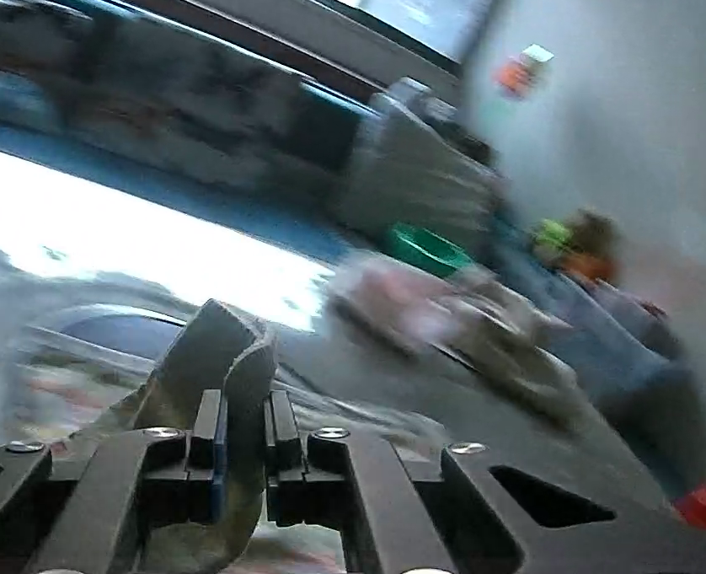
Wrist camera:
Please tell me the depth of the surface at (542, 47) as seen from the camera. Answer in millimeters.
Its depth is about 2668 millimeters.

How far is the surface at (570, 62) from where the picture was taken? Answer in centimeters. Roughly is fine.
It's roughly 250 centimeters from the lens.

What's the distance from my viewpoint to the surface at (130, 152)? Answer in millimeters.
Roughly 1711 millimeters from the viewpoint.

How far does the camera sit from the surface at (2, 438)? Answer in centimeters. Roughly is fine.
Approximately 28 centimeters.

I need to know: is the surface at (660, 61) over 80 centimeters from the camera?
Yes

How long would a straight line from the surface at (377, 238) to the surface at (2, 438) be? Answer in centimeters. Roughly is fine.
My estimate is 191 centimeters.

